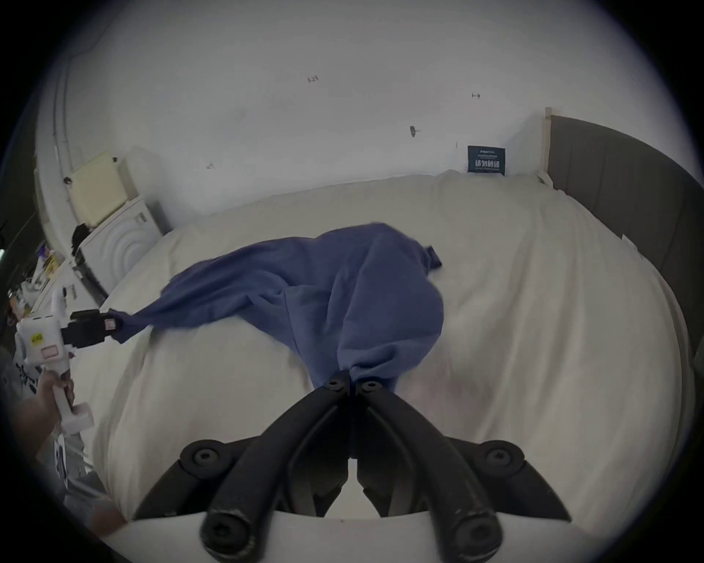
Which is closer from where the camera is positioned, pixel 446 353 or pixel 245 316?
pixel 446 353

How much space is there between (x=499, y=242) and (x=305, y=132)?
80.9 cm

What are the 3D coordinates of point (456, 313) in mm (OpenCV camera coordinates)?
(122, 37, 223)

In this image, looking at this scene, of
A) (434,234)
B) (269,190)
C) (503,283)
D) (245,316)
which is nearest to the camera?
(503,283)

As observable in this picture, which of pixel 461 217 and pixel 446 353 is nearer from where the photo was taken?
pixel 446 353

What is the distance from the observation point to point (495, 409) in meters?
0.134

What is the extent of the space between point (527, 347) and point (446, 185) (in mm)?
564

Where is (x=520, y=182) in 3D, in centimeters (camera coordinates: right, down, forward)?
(61.5, -36.1, 53.7)

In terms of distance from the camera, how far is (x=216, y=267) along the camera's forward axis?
0.315 metres

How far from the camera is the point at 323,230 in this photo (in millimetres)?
452

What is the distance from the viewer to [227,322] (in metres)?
0.285

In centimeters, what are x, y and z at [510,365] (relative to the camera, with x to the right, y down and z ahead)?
(15.8, 8.4, 15.7)

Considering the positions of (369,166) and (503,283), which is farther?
(369,166)

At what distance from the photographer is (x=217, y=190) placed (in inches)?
36.01

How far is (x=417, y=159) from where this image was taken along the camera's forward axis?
71.8 centimetres

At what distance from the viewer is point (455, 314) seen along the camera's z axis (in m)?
0.223

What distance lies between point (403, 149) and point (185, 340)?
0.897m

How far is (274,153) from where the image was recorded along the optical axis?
0.769m

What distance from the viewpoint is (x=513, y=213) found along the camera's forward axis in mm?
371

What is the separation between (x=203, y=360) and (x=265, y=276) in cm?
15.8

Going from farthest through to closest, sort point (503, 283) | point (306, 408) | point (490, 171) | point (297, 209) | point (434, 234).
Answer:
point (490, 171) > point (297, 209) > point (434, 234) > point (503, 283) > point (306, 408)

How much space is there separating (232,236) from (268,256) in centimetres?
34.7

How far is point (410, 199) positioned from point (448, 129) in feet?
1.446
